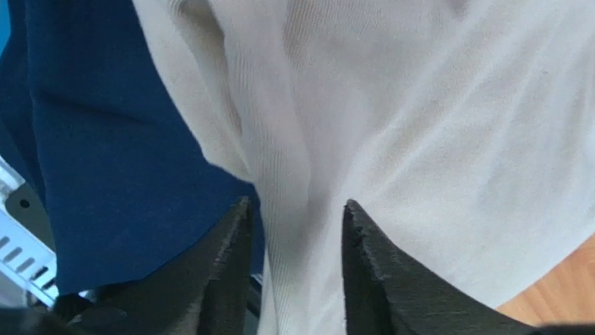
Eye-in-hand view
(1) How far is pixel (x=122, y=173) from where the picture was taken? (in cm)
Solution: 28.4
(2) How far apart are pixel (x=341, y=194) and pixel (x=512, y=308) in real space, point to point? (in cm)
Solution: 28.7
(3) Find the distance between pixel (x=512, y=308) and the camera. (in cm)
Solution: 40.3
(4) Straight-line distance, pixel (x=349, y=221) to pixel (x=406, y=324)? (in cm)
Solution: 5.6
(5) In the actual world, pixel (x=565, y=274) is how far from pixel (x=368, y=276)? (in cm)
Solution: 34.8
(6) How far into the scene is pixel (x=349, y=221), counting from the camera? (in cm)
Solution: 12.7
